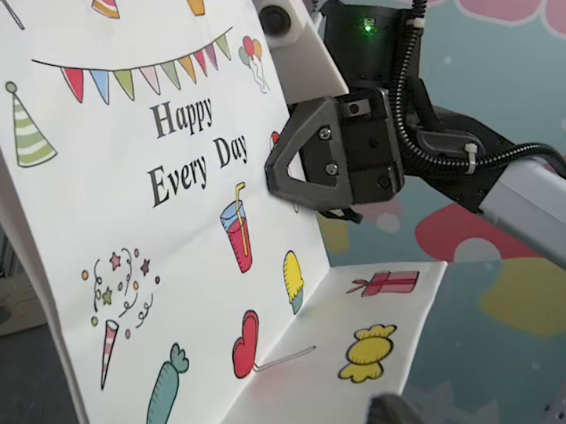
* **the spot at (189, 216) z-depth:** 21.9 centimetres
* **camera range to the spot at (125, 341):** 18.1 centimetres
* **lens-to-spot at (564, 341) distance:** 80.3 centimetres
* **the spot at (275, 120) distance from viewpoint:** 30.1 centimetres
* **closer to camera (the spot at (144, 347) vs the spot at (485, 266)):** The spot at (144, 347)
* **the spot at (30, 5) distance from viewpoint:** 16.0 centimetres
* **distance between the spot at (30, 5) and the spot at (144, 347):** 12.0 centimetres
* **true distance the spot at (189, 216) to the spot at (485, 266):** 65.9 centimetres
